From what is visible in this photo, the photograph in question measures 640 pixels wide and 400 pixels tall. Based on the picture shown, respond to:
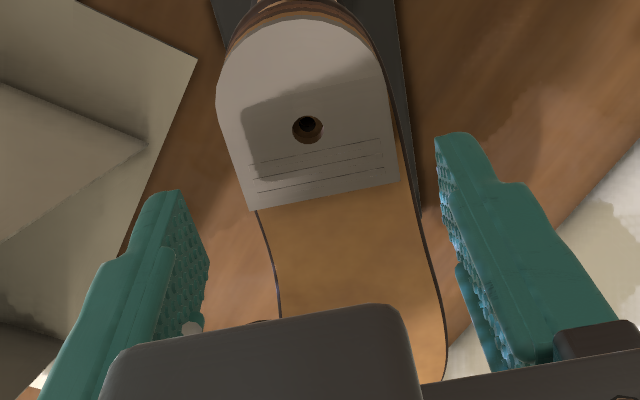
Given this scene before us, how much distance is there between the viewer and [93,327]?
0.11 meters

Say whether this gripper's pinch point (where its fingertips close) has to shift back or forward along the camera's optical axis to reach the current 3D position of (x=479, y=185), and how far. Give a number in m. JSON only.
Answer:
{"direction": "back", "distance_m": 0.035}

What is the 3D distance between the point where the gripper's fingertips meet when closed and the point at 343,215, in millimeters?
87

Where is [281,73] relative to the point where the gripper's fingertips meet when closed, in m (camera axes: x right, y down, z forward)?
(-0.011, -0.042, 0.020)

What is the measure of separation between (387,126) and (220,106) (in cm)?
5.8

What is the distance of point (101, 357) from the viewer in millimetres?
102

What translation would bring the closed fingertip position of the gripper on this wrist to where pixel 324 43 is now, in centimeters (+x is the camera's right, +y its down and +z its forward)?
(0.3, -5.1, 1.7)

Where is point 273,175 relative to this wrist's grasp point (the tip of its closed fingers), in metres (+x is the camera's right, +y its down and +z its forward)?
(-0.015, -0.010, 0.039)

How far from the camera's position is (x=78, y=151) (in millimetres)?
385

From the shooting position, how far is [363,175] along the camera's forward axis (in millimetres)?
199

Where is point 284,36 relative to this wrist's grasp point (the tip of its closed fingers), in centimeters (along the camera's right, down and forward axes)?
(-1.0, -5.3, 1.6)

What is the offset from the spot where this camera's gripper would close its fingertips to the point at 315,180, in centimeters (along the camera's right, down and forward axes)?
(0.0, -0.8, 4.2)

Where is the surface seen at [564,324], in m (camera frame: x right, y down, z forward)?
(0.039, 0.020, 0.086)

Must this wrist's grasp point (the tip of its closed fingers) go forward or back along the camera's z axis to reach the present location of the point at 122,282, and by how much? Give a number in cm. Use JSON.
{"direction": "back", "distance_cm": 3.8}

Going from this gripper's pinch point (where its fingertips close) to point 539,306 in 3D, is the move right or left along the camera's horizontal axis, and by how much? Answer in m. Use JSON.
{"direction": "right", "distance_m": 0.038}

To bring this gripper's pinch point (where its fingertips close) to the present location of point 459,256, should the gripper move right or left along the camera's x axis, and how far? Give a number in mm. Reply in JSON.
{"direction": "right", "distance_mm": 38}

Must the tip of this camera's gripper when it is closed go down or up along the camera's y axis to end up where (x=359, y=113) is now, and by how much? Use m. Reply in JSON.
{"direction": "up", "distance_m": 0.031}

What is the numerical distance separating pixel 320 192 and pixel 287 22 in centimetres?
6.2

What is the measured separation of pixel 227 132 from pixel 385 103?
5.5cm

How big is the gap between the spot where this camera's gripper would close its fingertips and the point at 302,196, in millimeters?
45
